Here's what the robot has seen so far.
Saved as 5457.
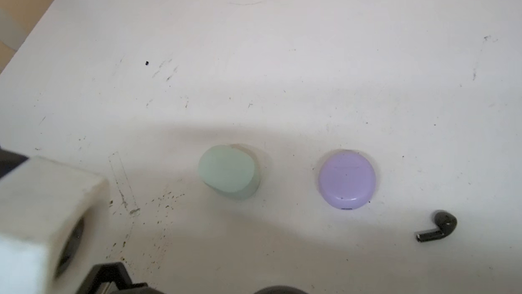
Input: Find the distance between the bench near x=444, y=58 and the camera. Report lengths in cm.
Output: It's about 29.6 cm away.
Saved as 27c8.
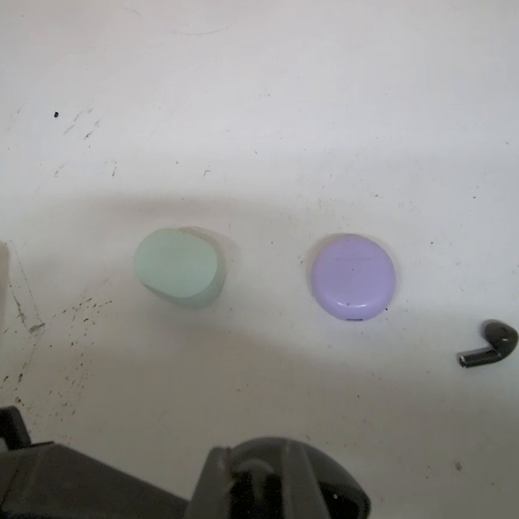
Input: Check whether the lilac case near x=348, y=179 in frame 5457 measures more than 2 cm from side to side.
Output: yes
